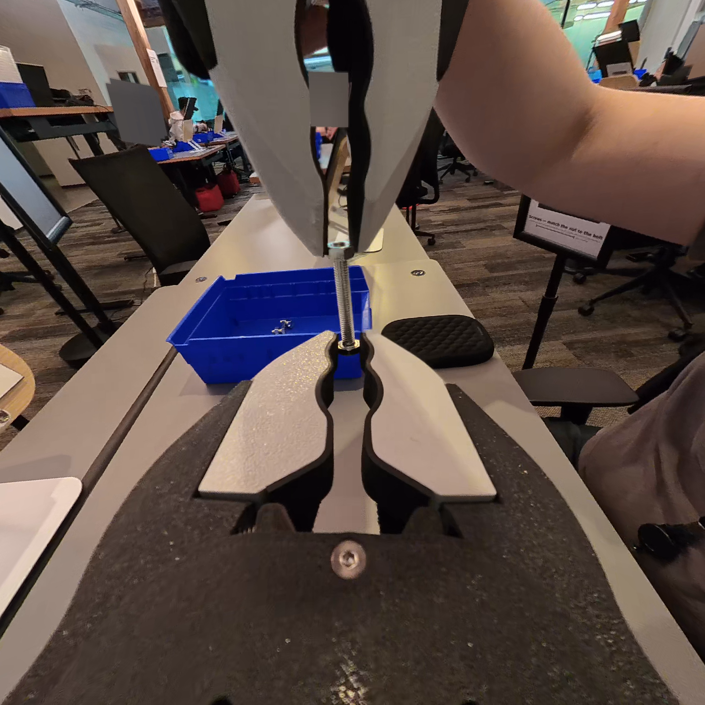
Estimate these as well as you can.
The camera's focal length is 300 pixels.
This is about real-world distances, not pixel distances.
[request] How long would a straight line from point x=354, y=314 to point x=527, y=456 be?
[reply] 55 cm.
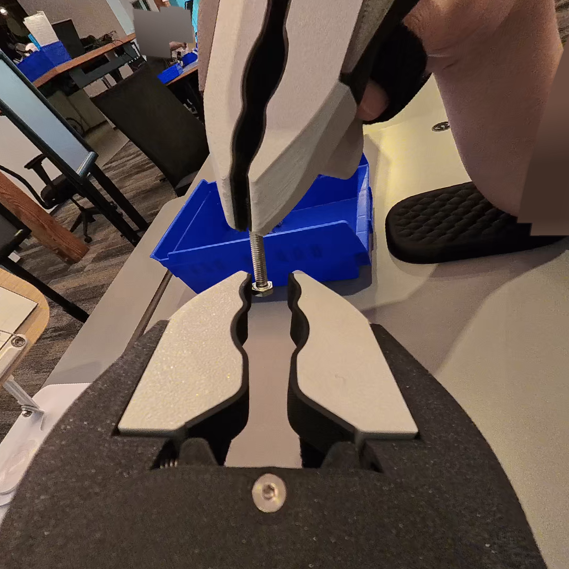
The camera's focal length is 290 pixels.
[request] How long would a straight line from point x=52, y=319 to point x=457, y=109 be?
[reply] 276 cm.
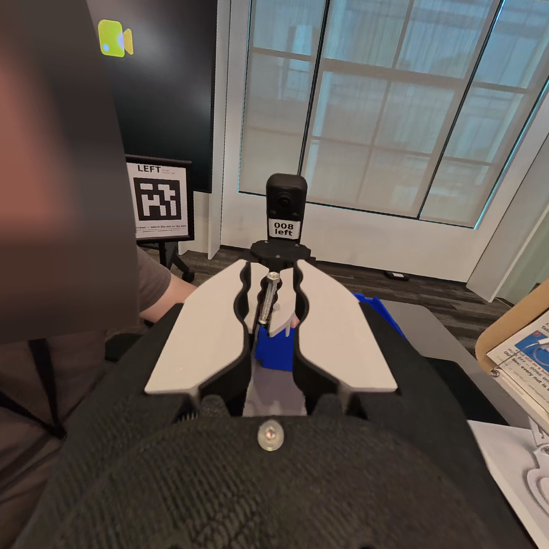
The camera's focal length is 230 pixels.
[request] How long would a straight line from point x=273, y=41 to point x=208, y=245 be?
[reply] 215 cm.
